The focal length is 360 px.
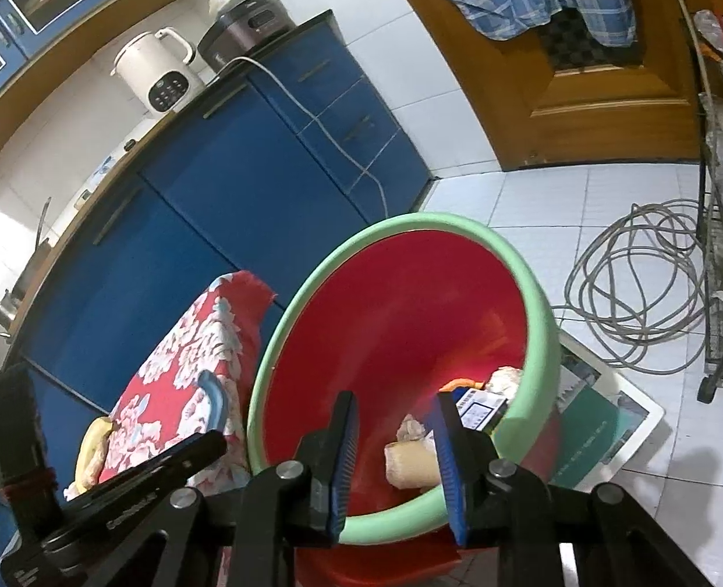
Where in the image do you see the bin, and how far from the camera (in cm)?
(399,228), 29.7 cm

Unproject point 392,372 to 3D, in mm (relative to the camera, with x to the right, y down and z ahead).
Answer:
(35, 92, 413)

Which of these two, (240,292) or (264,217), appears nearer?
(240,292)

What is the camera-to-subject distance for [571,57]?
0.670 meters

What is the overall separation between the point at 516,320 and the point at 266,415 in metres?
0.235

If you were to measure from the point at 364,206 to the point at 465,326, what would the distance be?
2.686 feet

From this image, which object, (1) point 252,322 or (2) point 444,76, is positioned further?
(2) point 444,76

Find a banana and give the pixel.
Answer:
(91, 443)

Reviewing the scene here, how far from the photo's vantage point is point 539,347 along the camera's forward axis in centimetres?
16.6

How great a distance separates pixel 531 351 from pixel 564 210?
90.6 cm

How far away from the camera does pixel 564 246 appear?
0.814 metres

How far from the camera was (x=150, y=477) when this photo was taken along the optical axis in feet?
0.440

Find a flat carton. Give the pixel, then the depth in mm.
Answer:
[602,426], 305 mm

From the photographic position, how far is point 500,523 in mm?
59

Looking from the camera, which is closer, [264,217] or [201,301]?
[201,301]

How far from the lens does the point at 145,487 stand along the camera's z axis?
128 mm

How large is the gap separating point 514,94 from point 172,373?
1066 millimetres

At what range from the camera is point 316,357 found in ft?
1.151

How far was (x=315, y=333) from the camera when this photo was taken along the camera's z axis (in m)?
0.347

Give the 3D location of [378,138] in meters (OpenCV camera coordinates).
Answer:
(0.048, -0.524, 1.130)

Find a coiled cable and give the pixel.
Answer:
(631, 286)
